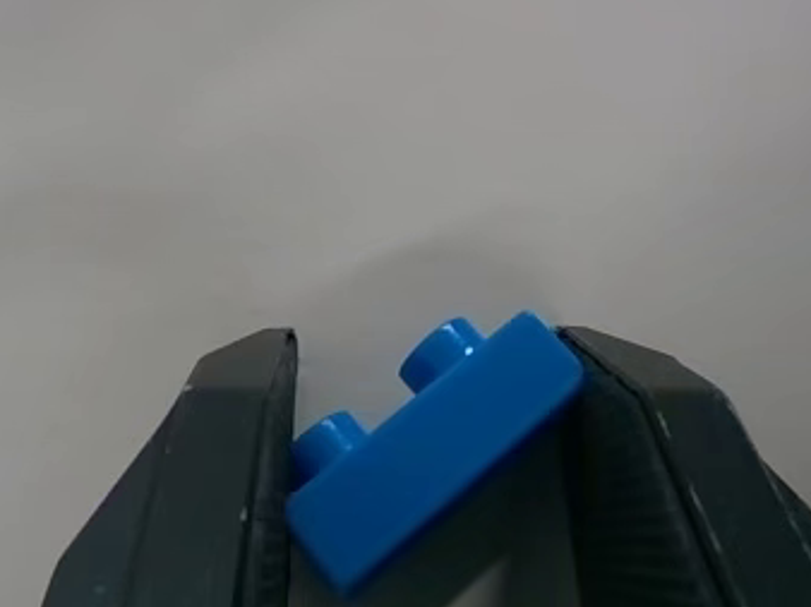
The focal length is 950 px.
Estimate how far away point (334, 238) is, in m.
0.114
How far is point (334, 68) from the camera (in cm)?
12.9
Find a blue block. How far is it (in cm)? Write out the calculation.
Location: (375, 485)
Edge pixels: (298, 538), (543, 323)
Span in the image = sqrt((543 - 298)^2 + (538 - 323)^2) = 326 px
Physical span ≈ 3.4 cm
Depth = focal length * physical span / span in the image = 950 * 3.4 / 326 = 9.9 cm
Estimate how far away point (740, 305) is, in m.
0.103
